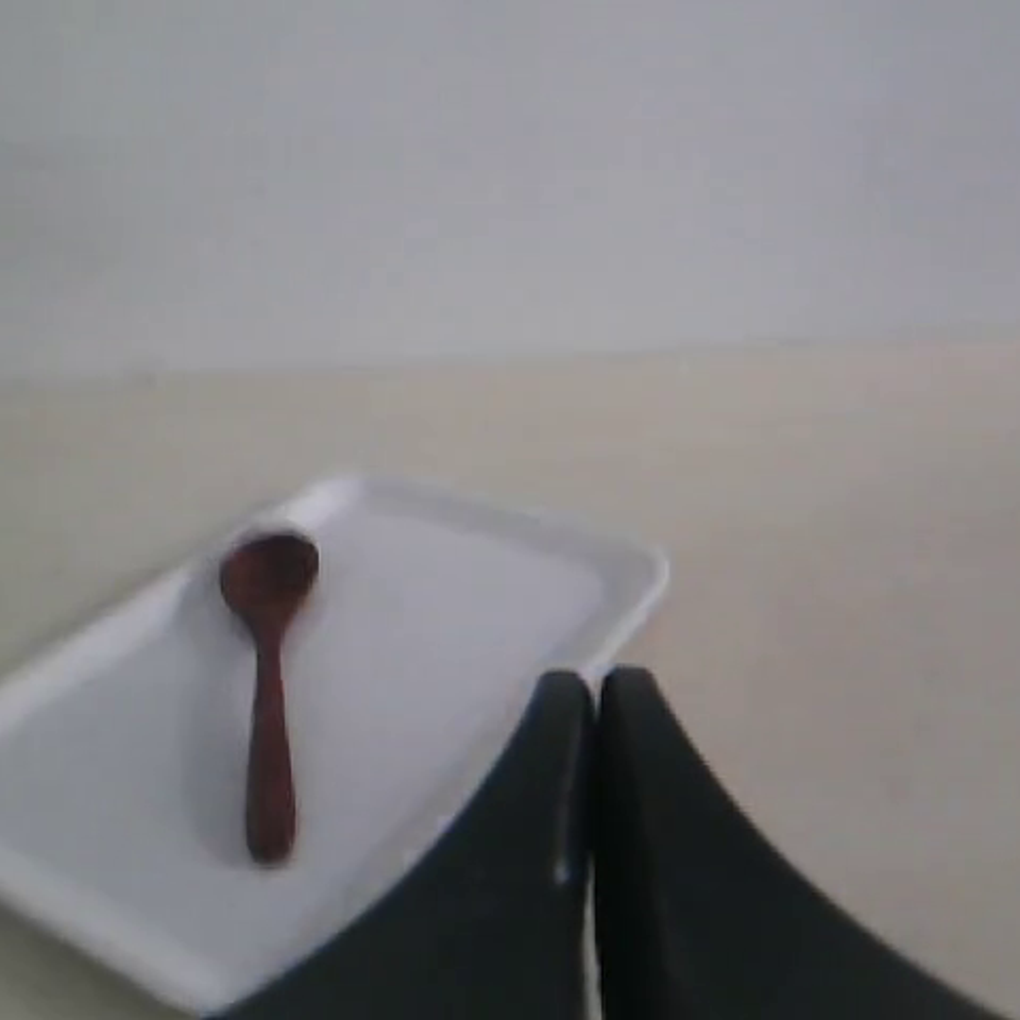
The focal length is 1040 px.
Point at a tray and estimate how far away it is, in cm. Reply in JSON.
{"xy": [86, 787], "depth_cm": 35.3}
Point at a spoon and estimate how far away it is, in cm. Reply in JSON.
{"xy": [270, 572], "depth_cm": 43.9}
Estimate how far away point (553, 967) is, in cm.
6.4
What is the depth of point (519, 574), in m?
0.460
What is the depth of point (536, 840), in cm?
8.1
